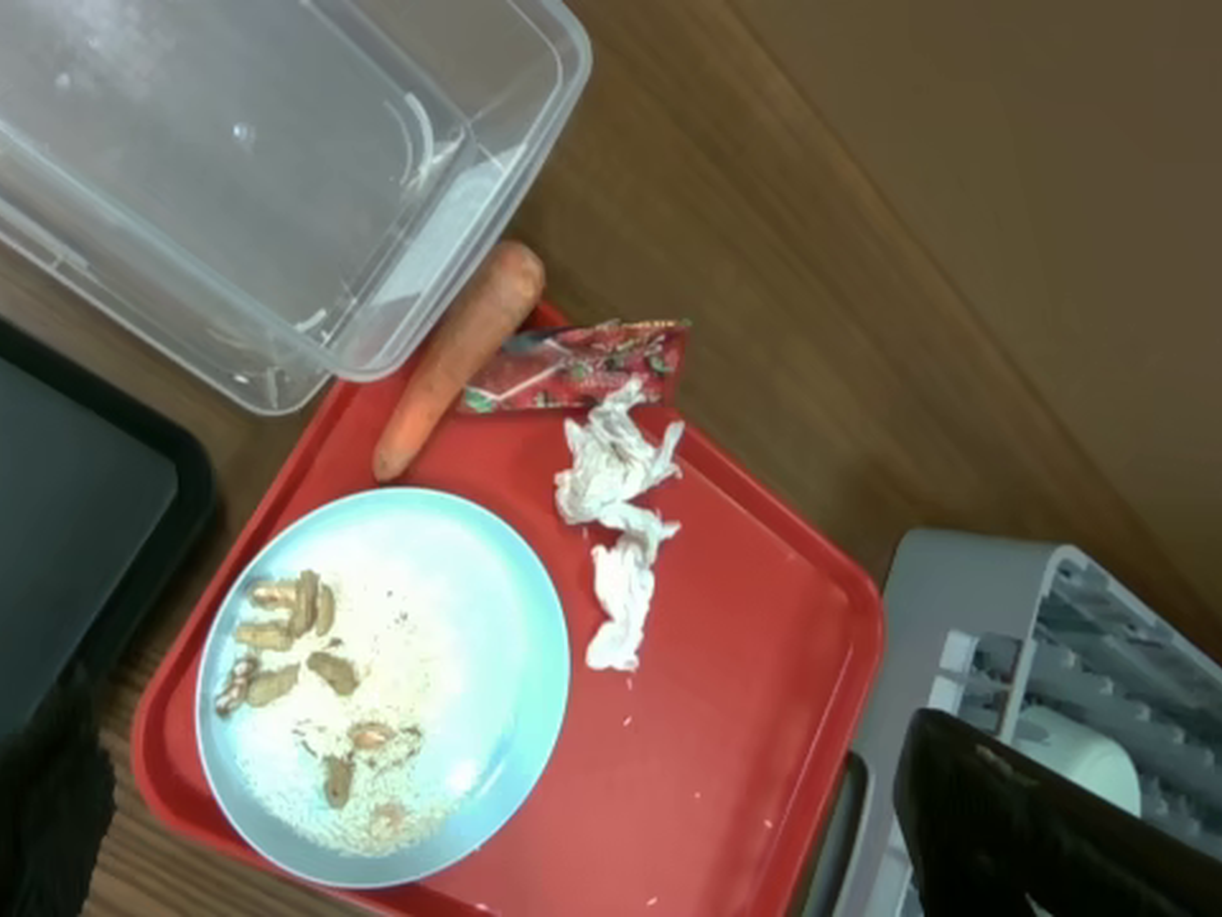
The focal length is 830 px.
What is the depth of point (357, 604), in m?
0.389
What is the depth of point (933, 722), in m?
0.089
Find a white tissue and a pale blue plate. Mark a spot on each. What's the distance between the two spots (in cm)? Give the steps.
White tissue: at (617, 467), depth ≈ 44.7 cm
Pale blue plate: at (431, 531), depth ≈ 40.7 cm
Difference across the image ≈ 10.2 cm
Depth difference = 44.7 - 40.7 = 4.0 cm
Straight-line distance = √(difference across the image² + depth difference²) = √(10.2² + 4.0²) = 11.0 cm
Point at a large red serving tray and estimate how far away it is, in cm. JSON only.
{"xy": [663, 826], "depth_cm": 48.0}
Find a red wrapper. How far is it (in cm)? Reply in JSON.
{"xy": [556, 368], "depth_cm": 43.4}
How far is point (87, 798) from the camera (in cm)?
9.2
